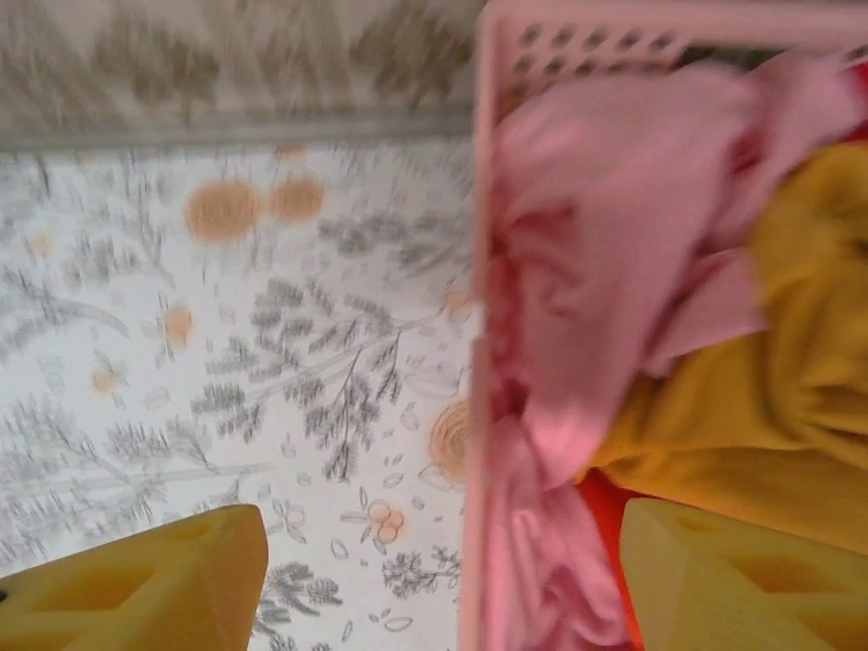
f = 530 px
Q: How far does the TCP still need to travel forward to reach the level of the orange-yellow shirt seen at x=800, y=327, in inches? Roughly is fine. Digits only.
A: 2
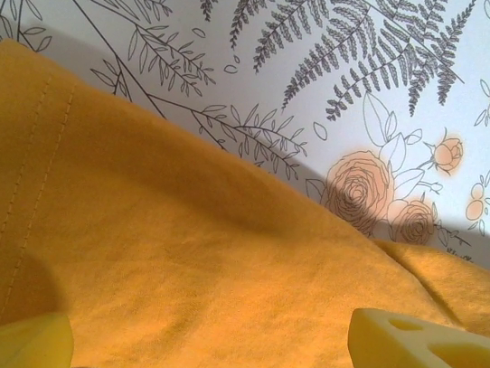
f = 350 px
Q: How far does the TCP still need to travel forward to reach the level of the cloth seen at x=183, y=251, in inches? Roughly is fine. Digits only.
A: 1
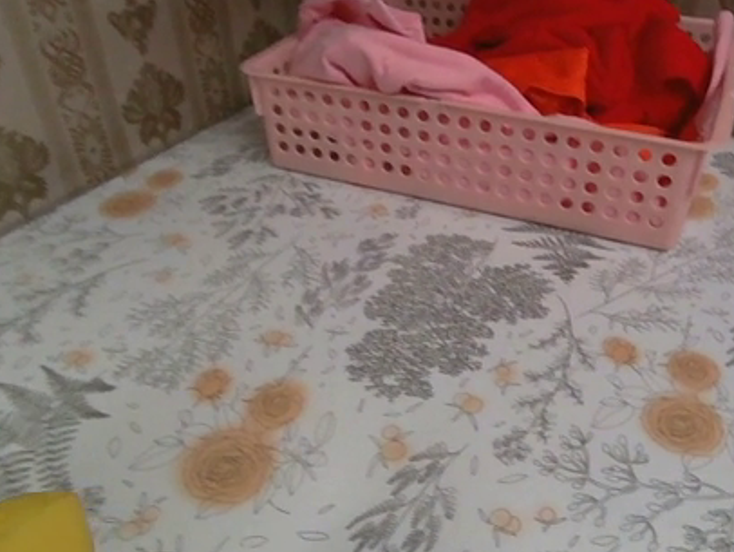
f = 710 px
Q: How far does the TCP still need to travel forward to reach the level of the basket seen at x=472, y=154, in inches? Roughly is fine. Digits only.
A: 16
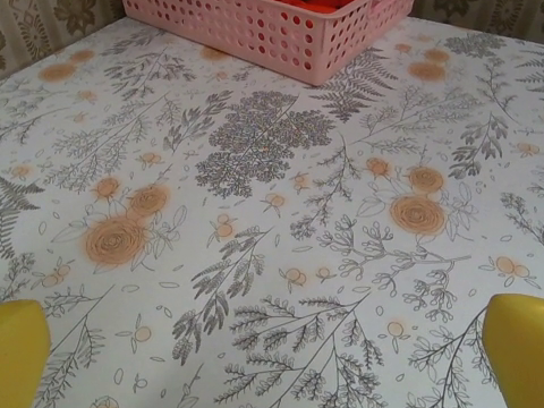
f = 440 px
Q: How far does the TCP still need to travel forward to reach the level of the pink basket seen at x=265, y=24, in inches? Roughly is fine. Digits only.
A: 16
